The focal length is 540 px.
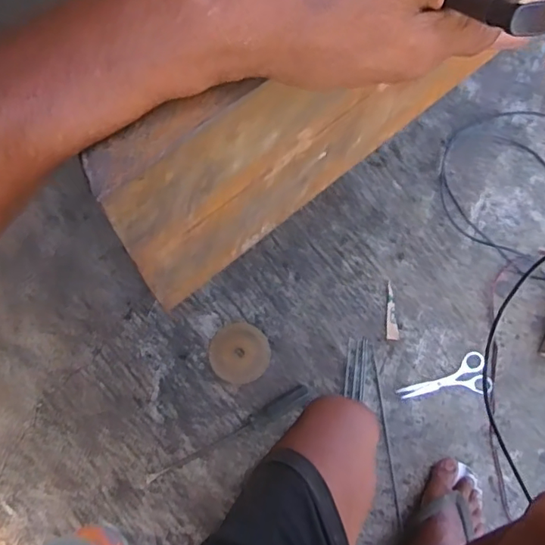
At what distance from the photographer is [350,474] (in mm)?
653

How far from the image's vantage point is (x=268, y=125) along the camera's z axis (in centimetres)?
24.9

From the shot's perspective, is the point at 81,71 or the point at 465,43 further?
the point at 465,43

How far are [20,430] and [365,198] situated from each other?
2.289ft

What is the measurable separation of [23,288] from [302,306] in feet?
1.568

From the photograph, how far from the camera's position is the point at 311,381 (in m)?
0.876

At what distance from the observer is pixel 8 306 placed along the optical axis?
907 mm

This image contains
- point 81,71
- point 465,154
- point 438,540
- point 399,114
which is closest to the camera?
point 81,71

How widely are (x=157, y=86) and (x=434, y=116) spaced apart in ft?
3.045

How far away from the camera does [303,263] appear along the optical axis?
0.940 m

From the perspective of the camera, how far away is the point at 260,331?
2.917 ft

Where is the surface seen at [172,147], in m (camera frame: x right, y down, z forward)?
(-0.039, -0.049, 0.208)

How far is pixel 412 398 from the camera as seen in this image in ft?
2.868

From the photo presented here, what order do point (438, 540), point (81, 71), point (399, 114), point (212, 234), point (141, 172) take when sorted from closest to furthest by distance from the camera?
1. point (81, 71)
2. point (141, 172)
3. point (212, 234)
4. point (399, 114)
5. point (438, 540)

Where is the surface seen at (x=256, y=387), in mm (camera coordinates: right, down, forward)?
(-27, 187, 874)

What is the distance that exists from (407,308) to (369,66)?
2.499 ft

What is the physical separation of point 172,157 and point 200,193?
1.81 inches

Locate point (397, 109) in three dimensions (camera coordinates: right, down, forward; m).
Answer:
(0.081, -0.106, 0.348)

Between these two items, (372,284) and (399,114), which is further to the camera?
(372,284)

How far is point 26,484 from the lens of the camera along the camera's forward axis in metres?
0.813

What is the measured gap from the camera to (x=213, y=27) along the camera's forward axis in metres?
0.185

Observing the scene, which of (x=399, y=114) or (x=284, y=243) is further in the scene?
(x=284, y=243)

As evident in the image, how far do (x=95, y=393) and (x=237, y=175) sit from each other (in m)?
0.696
